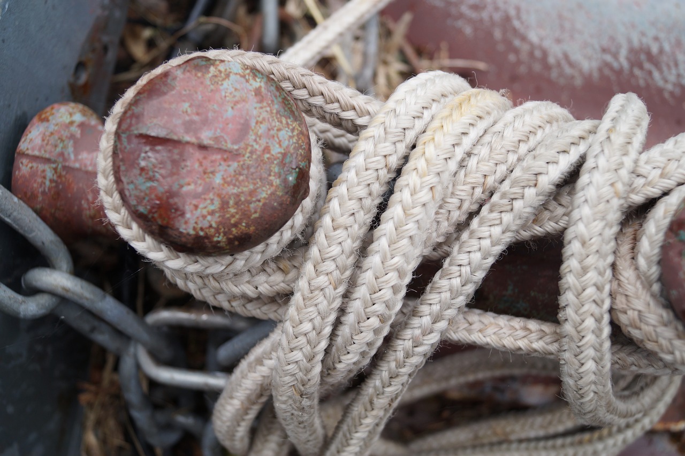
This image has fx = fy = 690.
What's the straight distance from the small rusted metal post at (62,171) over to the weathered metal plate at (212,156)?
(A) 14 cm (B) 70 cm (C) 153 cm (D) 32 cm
(A)
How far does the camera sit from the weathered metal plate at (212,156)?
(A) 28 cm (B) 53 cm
(A)
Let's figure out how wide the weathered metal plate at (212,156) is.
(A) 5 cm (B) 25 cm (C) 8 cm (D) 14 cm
(C)
